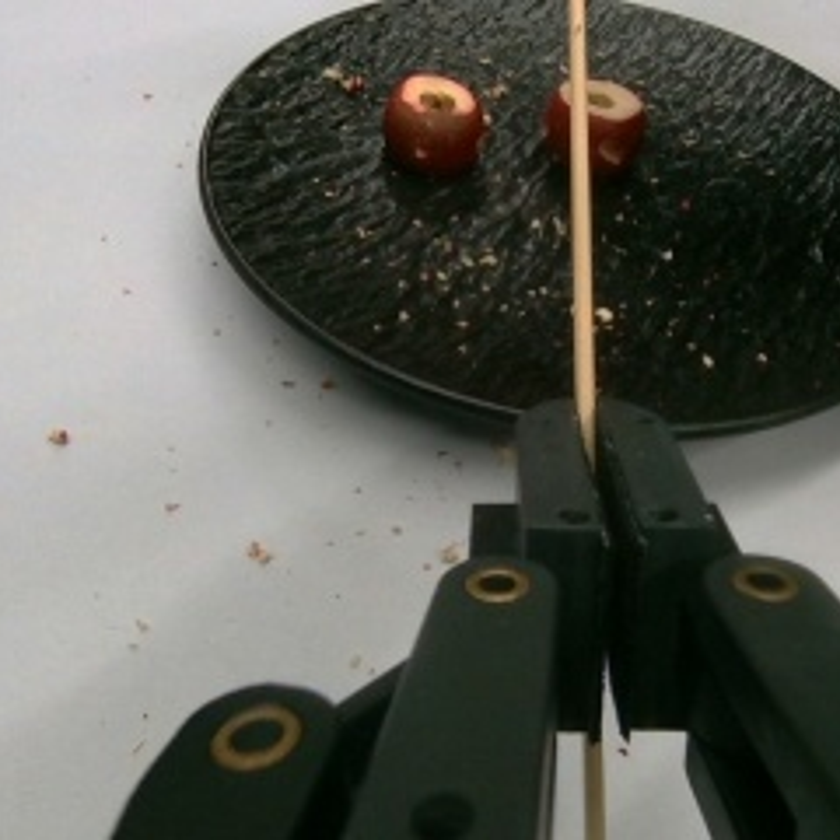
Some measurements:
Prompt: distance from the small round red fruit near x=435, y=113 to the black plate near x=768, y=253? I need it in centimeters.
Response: 10 centimeters

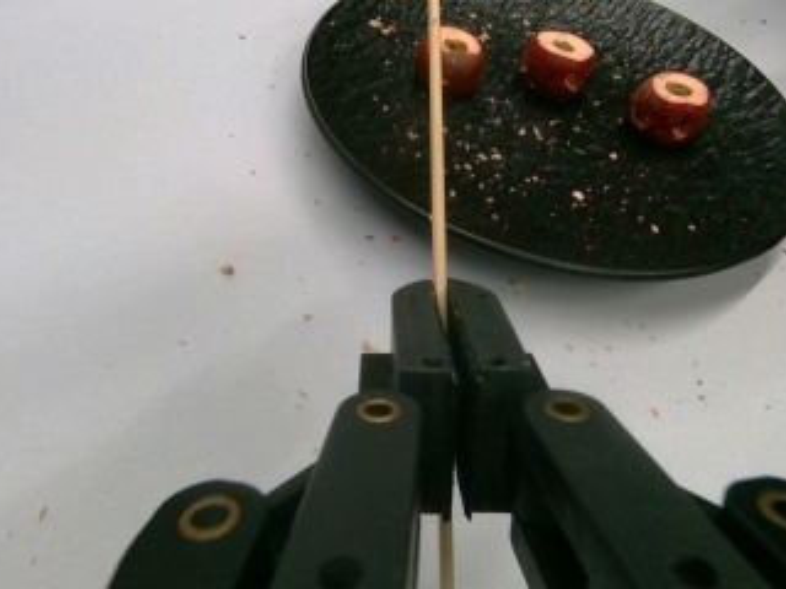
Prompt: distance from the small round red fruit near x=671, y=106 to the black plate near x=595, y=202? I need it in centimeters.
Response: 5 centimeters

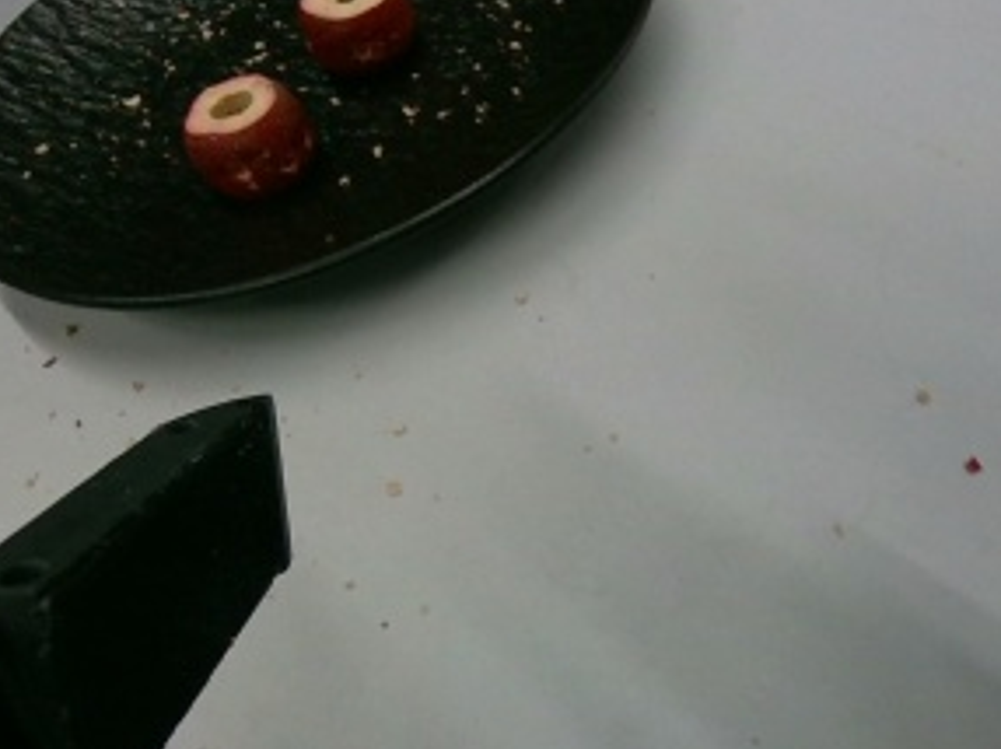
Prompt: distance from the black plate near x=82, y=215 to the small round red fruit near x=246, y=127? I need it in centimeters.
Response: 6 centimeters

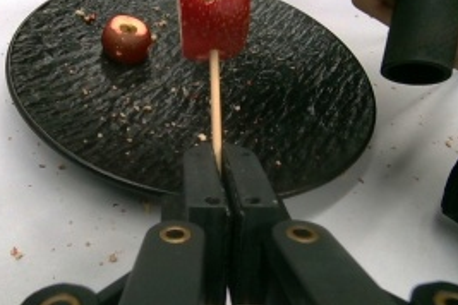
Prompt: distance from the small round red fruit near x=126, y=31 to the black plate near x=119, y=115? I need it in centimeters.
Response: 6 centimeters

